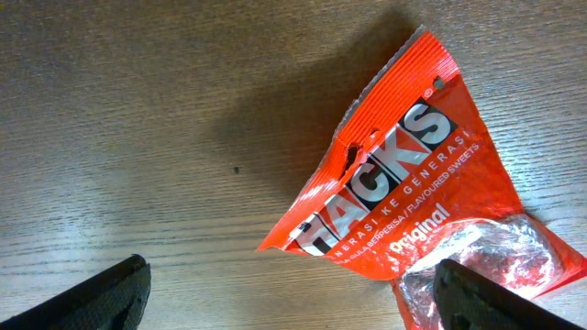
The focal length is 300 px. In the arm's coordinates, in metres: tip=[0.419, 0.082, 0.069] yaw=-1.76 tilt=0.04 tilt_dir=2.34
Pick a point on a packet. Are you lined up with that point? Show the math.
Packet: pixel (406, 203)
Where the gripper would land: (293, 199)
Gap right in the image ~ 0.050 m
Gap up in the image ~ -0.001 m
Image right, in the arm's axes = (cos(yaw), sin(yaw)) = (cos(-1.76), sin(-1.76)) = (-0.188, -0.982)
Image up, in the arm's axes = (-sin(yaw), cos(yaw)) = (0.982, -0.188)
Move = gap right * image right + gap up * image up = 0.050 * (-0.188, -0.982) + (-0.001) * (0.982, -0.188) = (-0.010, -0.049) m
Goal = tip + move = (0.419, 0.082) + (-0.010, -0.049) = (0.409, 0.033) m
Length of the move = sqrt((-0.010)**2 + (-0.049)**2) = 0.050 m
Lined up (within 0.02 m)? 0.050 >= 0.02, so no
